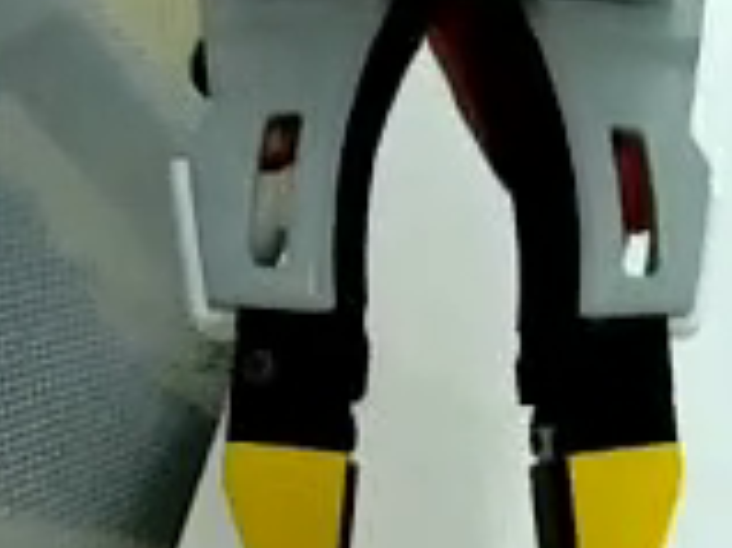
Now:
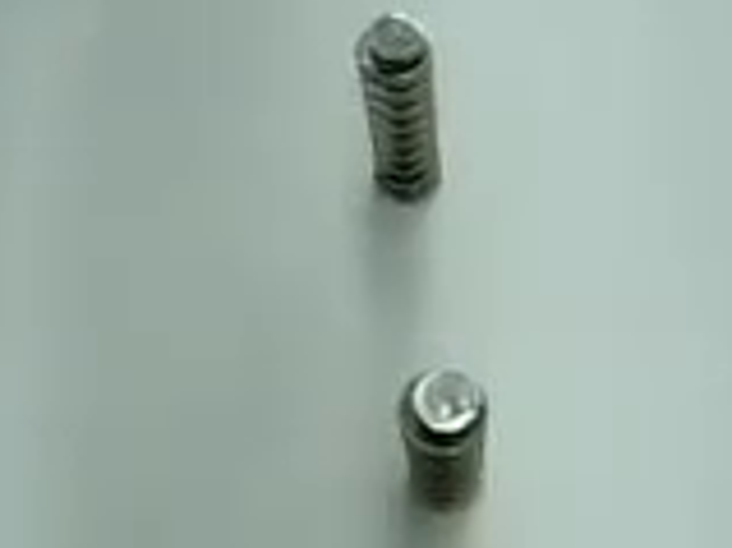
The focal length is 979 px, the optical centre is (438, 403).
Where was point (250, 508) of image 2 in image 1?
out of view
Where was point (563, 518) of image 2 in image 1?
out of view
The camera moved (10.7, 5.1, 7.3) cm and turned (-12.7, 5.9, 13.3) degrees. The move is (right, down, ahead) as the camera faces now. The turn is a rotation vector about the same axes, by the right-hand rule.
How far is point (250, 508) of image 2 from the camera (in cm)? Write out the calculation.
In image 1: out of view, so can't triangulate
Depth by eye ≈ 22.0 cm
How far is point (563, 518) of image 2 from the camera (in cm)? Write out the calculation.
In image 1: out of view, so can't triangulate
Depth by eye ≈ 21.9 cm
